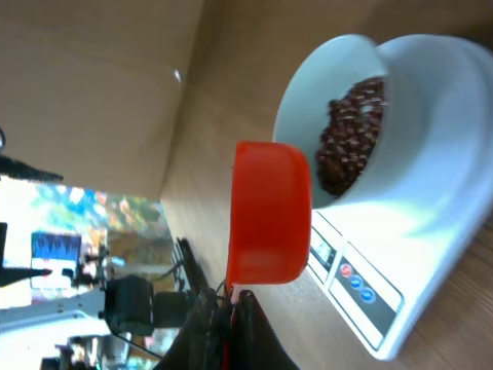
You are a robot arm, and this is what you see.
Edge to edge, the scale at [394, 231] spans 16.4 cm.
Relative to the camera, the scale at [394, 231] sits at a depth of 23.2 cm.
